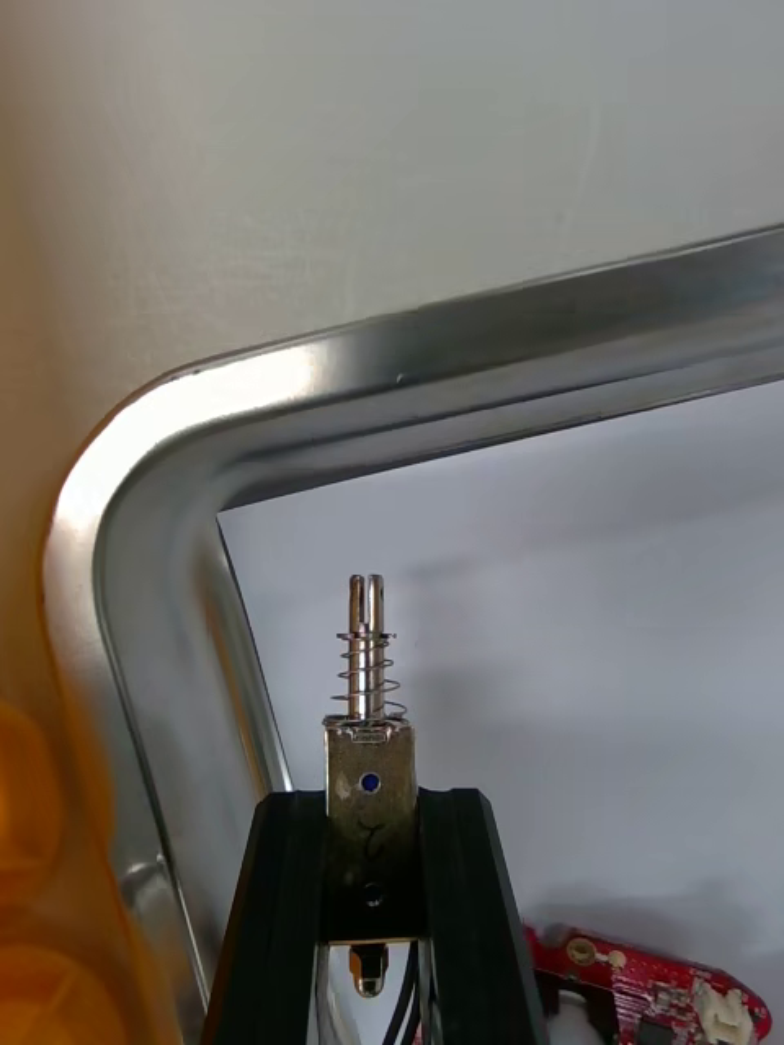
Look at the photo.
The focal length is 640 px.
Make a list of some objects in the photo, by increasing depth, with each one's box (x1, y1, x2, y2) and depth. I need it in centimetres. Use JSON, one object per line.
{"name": "silver metal tray", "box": [44, 230, 784, 1045], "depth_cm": 11.8}
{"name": "red circuit board", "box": [526, 929, 773, 1045], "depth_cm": 12.9}
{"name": "white paper sheet", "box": [222, 385, 784, 1043], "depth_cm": 13.2}

